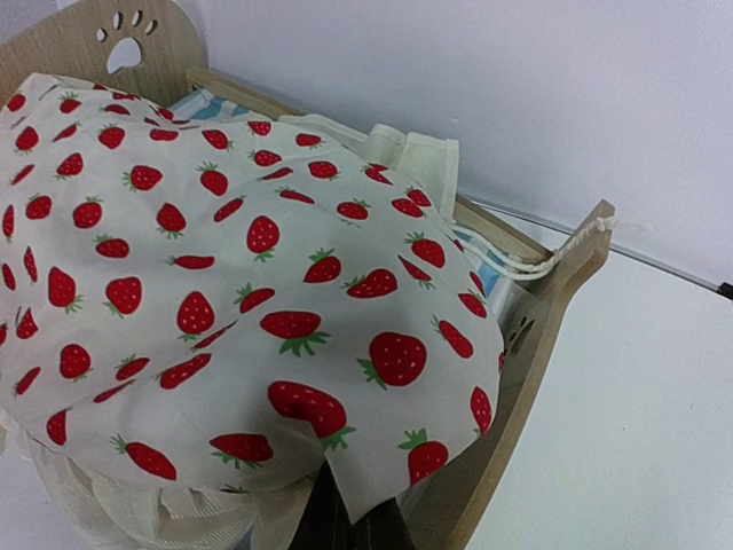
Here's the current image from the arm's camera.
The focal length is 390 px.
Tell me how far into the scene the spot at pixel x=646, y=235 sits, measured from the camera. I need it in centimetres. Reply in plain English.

The range from the camera to the spot at pixel x=646, y=235 is 45.0 cm.

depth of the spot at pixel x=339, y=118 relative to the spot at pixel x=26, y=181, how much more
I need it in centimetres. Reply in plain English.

Subtracting the depth of the spot at pixel x=26, y=181 from that of the spot at pixel x=339, y=118 gives 30.0 cm.

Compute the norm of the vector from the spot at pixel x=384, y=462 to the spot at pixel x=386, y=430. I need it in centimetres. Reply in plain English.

Measured in 3D, the distance from the spot at pixel x=384, y=462 to the spot at pixel x=386, y=430 is 0.8 cm.

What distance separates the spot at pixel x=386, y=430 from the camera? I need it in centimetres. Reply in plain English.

The spot at pixel x=386, y=430 is at a depth of 8.7 cm.

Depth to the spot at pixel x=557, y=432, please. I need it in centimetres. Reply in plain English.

In this image, the depth of the spot at pixel x=557, y=432 is roughly 31.6 cm.

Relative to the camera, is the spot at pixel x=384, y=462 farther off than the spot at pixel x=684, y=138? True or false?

False

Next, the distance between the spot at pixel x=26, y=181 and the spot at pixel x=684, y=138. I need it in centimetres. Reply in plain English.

The spot at pixel x=26, y=181 and the spot at pixel x=684, y=138 are 59.4 cm apart.

